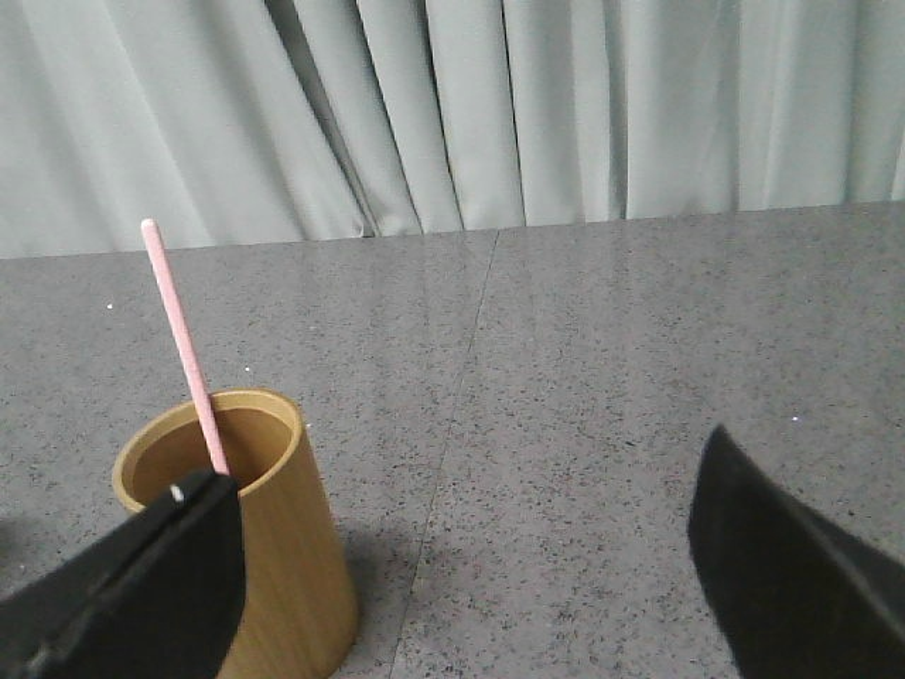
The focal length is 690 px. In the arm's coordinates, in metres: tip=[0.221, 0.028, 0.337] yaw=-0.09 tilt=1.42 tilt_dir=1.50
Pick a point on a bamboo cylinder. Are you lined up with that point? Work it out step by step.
Bamboo cylinder: at (300, 618)
Spot straight below the gripper: below the image
Offset right in the image ≈ -0.102 m
Offset up in the image ≈ 0.123 m
Image right, in the arm's axes = (cos(yaw), sin(yaw)) = (cos(-0.09), sin(-0.09)) = (0.996, -0.090)
Image up, in the arm's axes = (-sin(yaw), cos(yaw)) = (0.090, 0.996)
Move = offset right * image right + offset up * image up = -0.102 * (0.996, -0.090) + 0.123 * (0.090, 0.996) = (-0.091, 0.132) m
New position = tip + move = (0.221, 0.028) + (-0.091, 0.132) = (0.130, 0.160) m
Distance to move = sqrt((-0.091)^2 + 0.132^2) = 0.160 m
Lined up (within 0.02 m)? 0.160 >= 0.02, so no
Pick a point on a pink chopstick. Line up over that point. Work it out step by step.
Pink chopstick: at (149, 227)
Spot straight below the gripper: below the image
Offset right in the image ≈ -0.121 m
Offset up in the image ≈ 0.173 m
Image right, in the arm's axes = (cos(yaw), sin(yaw)) = (cos(-0.09), sin(-0.09)) = (0.996, -0.090)
Image up, in the arm's axes = (-sin(yaw), cos(yaw)) = (0.090, 0.996)
Move = offset right * image right + offset up * image up = -0.121 * (0.996, -0.090) + 0.173 * (0.090, 0.996) = (-0.105, 0.183) m
New position = tip + move = (0.221, 0.028) + (-0.105, 0.183) = (0.116, 0.211) m
Distance to move = sqrt((-0.105)^2 + 0.183^2) = 0.211 m
Already lined up (within 0.02 m)? 0.211 >= 0.02, so no
